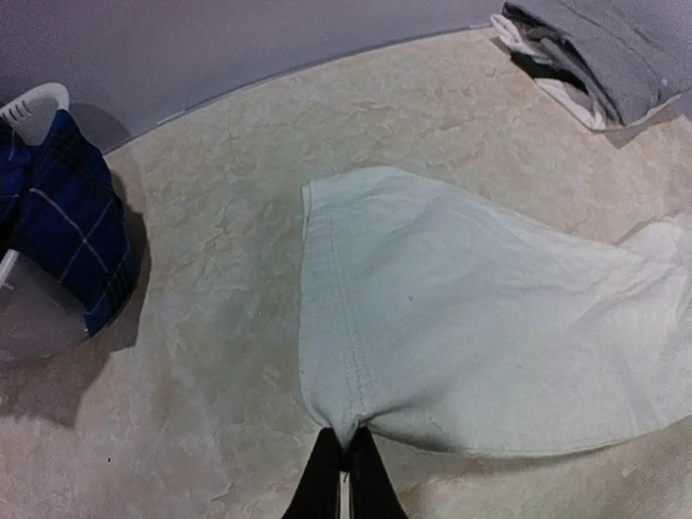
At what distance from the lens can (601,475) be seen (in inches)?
8.40

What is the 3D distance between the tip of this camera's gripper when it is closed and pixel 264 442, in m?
0.20

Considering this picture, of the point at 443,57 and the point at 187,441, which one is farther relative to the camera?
the point at 443,57

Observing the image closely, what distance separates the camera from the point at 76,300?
260mm

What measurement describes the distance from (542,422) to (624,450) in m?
0.10

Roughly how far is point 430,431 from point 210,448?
0.17 meters

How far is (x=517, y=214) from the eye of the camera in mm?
323

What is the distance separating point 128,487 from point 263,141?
38.1cm

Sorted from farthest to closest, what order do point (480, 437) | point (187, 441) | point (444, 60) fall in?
point (444, 60) → point (187, 441) → point (480, 437)

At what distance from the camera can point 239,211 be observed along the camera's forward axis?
1.172 feet

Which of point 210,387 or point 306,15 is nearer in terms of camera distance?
point 210,387

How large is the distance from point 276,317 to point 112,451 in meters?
0.20

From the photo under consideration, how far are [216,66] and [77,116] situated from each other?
207 mm

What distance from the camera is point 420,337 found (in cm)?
24.8

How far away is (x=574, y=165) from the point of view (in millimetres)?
356

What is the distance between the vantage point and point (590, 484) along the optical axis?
0.21 meters

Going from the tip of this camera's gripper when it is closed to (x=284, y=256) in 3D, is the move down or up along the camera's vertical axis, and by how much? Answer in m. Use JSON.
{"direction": "up", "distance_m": 0.050}

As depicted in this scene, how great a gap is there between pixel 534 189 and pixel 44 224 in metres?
0.44

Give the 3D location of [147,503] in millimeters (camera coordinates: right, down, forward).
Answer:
(-165, 211, 231)

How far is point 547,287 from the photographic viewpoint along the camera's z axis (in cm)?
26.7

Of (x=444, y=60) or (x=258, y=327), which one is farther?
(x=444, y=60)

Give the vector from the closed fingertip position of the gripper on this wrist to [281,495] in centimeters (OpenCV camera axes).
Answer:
(-1.2, -0.5, -3.2)

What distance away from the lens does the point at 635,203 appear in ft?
1.08

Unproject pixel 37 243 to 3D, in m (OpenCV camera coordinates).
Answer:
(-0.210, -0.007, 0.192)

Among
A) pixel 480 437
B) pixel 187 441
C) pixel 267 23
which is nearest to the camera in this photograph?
pixel 480 437

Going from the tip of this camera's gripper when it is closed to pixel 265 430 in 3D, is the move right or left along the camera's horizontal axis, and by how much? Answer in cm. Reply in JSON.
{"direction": "left", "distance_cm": 6.1}

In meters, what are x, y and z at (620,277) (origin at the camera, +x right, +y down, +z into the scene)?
(0.252, 0.021, 0.270)
